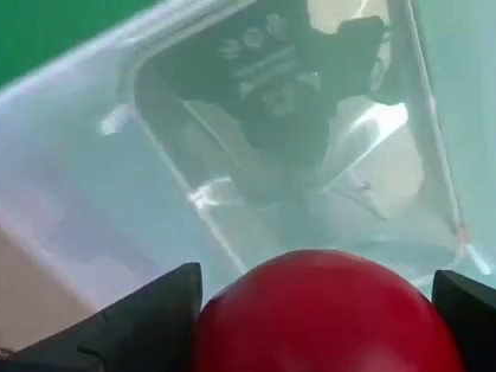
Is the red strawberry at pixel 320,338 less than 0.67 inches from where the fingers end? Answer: no
